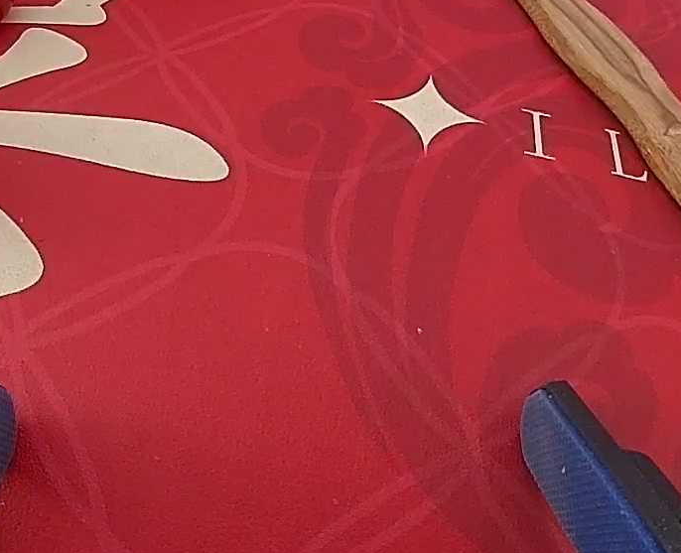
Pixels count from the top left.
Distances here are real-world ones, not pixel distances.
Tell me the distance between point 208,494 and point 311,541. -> 21 mm
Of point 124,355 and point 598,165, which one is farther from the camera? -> Point 598,165
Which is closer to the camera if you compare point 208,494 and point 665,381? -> Point 208,494
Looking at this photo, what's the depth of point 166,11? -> 176 mm
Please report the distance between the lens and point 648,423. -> 123 mm
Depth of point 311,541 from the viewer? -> 105 mm
